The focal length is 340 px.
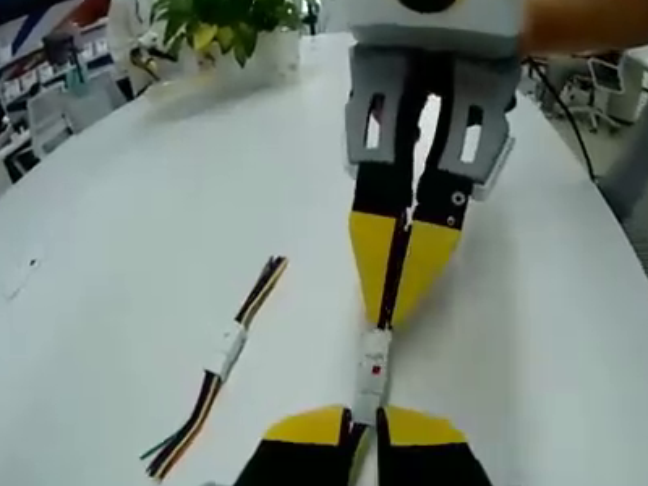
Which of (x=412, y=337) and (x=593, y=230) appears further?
(x=593, y=230)

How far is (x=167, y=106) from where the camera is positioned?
74.9 cm

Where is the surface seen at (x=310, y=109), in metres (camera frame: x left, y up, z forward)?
(0.025, 0.203, 0.495)

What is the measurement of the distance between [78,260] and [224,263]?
0.185 meters

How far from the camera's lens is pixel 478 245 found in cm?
21.6

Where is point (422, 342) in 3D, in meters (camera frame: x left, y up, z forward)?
(-0.050, -0.052, 0.168)

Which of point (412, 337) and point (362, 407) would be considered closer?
point (362, 407)

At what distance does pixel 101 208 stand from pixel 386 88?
0.381 metres

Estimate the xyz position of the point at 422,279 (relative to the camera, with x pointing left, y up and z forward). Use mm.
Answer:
(-40, -15, 136)

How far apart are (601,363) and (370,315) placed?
13.2cm

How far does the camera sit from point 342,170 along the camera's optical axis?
322 millimetres

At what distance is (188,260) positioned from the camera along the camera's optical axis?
25.2 centimetres

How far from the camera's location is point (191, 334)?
0.195 m

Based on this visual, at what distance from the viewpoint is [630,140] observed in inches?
8.45

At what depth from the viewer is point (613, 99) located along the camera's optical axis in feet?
7.145

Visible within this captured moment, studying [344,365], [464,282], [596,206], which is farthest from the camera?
[596,206]

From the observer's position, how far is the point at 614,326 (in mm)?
143

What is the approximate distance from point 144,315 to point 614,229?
0.366 meters

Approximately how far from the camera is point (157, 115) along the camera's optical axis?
27.39 inches

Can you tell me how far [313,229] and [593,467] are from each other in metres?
0.236

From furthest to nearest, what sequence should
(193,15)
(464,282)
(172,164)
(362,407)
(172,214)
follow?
1. (193,15)
2. (172,164)
3. (172,214)
4. (464,282)
5. (362,407)

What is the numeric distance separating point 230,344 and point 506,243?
18.8 centimetres

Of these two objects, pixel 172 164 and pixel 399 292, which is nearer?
pixel 399 292
